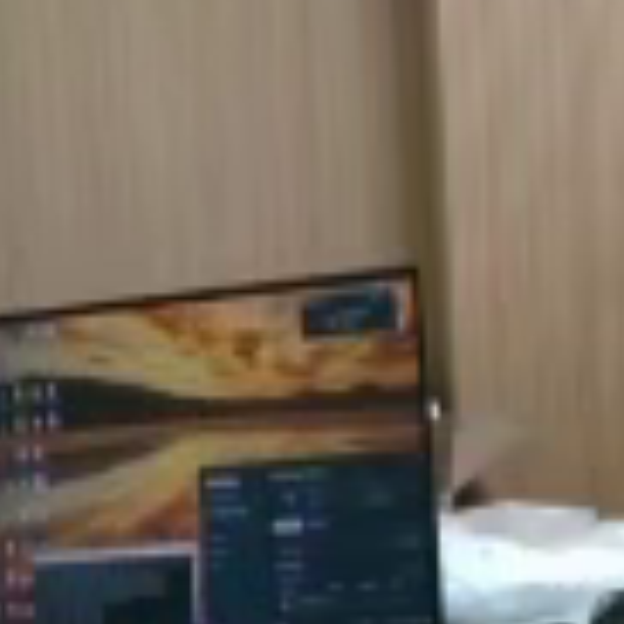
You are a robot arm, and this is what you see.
What distance separates the monitor near 202,469 from the camera?
1: 1.08 metres
2: 1.94 metres
Answer: 1
I need to know which of point 106,65 and point 85,483 is farther from the camera.
1: point 85,483
2: point 106,65
Answer: 2
Need depth of point 620,449 from the camera.
1: 1.14 metres
2: 1.74 metres
3: 2.66 metres
4: 4.05 metres
Answer: 3
I need to know: is point 497,428 nearer the camera than point 72,442 is?
1: No
2: Yes
Answer: 1
Where along the depth axis is point 257,51, counting from the camera?
1: 2.71 metres
2: 5.75 metres
3: 12.19 metres
Answer: 1
please estimate depth for point 99,154
1: 10.51 metres
2: 2.67 metres
3: 5.30 metres
Answer: 2
how far away is point 85,483 from point 620,449
1: 3.57 metres
2: 1.92 metres
3: 1.04 metres
4: 0.56 metres
Answer: 2
